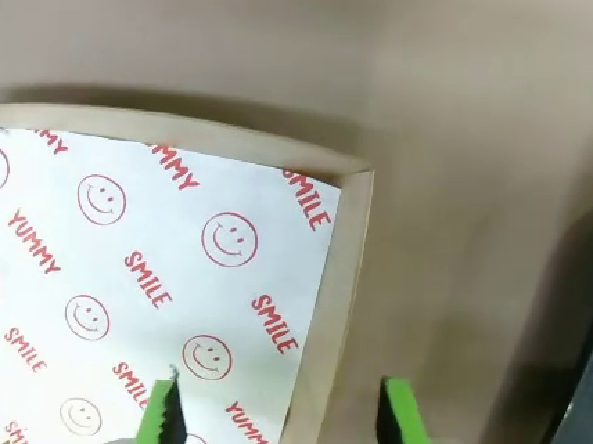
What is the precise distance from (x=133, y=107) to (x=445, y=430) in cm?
15.1

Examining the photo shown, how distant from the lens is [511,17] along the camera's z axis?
0.417 feet

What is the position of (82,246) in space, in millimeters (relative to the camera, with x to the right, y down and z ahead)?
(-69, 7, 153)

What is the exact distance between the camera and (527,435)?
0.532 feet

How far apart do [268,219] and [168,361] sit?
0.062 meters

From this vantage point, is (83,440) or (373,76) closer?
(373,76)

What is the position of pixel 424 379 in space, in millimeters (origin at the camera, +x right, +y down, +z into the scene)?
(43, 52, 159)

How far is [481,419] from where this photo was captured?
0.161 m

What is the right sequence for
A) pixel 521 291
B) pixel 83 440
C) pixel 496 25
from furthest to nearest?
pixel 83 440 → pixel 521 291 → pixel 496 25

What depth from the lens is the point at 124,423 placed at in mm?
170

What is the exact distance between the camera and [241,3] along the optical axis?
0.435ft

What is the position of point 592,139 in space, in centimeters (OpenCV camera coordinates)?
(9.0, -2.7, 13.4)

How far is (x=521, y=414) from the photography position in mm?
160

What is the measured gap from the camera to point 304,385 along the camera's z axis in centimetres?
15.3

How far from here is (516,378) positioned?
6.16 inches

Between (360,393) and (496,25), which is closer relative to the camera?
(496,25)

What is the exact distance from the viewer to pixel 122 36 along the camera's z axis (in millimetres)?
137

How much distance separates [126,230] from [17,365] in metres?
0.078

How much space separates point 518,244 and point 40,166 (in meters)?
0.152

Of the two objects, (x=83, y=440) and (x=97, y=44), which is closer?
(x=97, y=44)

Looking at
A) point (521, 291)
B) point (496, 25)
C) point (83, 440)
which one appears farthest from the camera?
point (83, 440)

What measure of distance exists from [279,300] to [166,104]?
2.69 inches

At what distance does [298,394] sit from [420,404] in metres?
0.043
